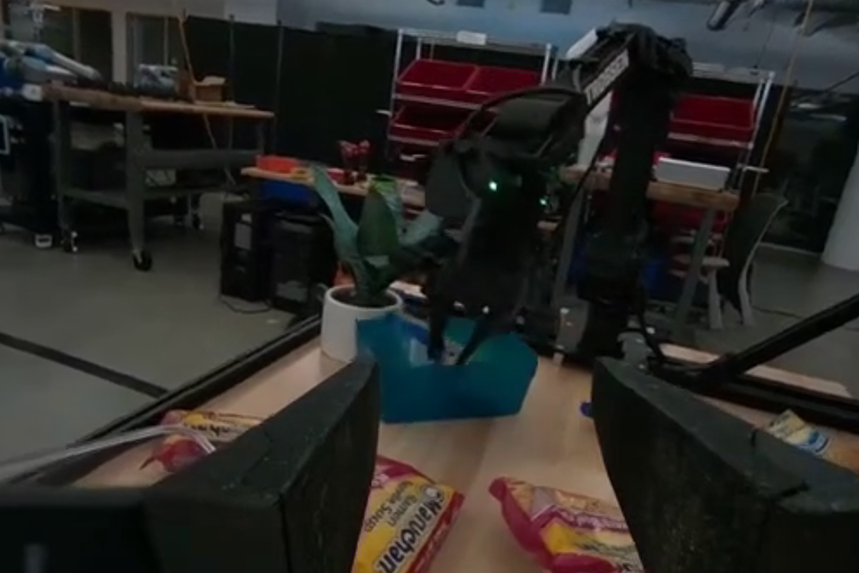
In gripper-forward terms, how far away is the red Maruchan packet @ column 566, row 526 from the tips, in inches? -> 8.3
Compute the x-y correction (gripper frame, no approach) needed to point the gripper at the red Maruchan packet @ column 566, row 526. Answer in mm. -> 73 right; 229 down
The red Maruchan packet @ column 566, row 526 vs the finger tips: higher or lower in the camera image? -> lower
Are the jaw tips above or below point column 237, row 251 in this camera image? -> below
